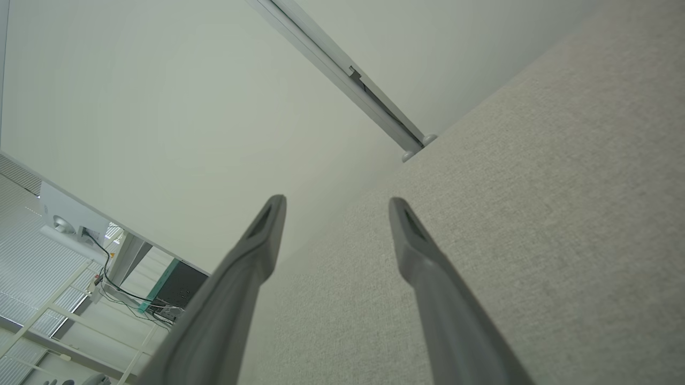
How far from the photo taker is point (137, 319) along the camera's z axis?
2515 millimetres

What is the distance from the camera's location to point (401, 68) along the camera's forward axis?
584 millimetres

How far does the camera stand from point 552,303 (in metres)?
0.15

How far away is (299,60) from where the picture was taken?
0.60 metres

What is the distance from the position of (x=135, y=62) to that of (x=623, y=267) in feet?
2.98

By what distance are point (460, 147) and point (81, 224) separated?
1.98 m

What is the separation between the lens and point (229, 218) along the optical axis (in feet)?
3.03

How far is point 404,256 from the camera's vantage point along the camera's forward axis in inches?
3.28

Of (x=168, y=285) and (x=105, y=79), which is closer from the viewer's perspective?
(x=105, y=79)

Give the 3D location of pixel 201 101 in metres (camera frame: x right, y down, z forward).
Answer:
(-0.362, -0.231, 0.680)

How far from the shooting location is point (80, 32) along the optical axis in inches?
23.85

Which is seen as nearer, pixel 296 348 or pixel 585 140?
pixel 585 140

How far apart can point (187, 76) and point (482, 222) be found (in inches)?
28.60

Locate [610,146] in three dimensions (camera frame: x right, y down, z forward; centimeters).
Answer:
(19.1, -3.0, 17.4)

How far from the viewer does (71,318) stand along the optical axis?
7.223 feet

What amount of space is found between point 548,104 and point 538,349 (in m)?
0.22

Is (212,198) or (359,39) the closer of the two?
(359,39)

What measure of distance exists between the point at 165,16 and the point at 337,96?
425 millimetres

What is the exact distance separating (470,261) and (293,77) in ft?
1.86

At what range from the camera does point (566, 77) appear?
25.2 cm

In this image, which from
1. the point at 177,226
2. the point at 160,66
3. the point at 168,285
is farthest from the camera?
the point at 168,285

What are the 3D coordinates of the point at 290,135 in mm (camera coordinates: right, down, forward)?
(-133, -148, 707)

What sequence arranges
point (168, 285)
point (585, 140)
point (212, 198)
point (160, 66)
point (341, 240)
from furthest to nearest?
point (168, 285)
point (212, 198)
point (160, 66)
point (341, 240)
point (585, 140)
